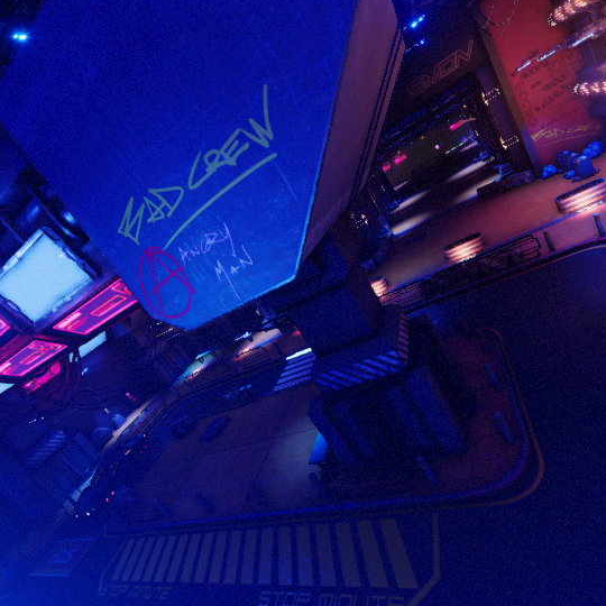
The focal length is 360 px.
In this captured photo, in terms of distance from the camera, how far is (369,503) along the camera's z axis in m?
10.7

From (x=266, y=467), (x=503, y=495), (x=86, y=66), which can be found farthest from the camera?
(x=266, y=467)

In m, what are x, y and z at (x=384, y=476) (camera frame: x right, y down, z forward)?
(2.53, 5.45, 11.30)

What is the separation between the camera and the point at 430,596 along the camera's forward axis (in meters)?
8.00

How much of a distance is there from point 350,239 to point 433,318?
9872mm

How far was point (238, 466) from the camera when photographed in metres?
16.1

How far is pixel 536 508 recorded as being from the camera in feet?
27.8

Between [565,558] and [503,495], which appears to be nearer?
[565,558]

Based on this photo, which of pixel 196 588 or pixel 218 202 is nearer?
pixel 218 202

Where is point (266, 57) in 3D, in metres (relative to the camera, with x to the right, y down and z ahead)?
(-0.56, -3.64, 5.39)

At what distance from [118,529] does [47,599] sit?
367 centimetres

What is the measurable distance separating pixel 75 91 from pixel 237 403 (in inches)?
756

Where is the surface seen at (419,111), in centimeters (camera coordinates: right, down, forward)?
(1021, -1694, 3270)

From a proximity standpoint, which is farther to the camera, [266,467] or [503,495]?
[266,467]

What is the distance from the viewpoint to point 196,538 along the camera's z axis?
13668 millimetres

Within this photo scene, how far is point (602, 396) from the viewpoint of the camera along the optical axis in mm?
10078

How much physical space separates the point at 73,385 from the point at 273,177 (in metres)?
32.6

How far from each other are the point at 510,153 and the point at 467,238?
12.4m

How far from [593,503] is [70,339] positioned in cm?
1451

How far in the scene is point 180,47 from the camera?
18.5 ft

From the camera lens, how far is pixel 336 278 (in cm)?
1000

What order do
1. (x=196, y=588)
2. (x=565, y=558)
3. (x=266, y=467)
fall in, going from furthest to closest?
(x=266, y=467) → (x=196, y=588) → (x=565, y=558)

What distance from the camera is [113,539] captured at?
1669 cm
